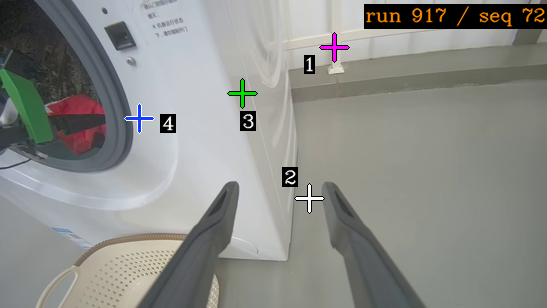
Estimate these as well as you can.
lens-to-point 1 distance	31.3 inches.
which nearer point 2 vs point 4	Point 4.
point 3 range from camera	8.0 inches.
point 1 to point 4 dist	30.4 inches.
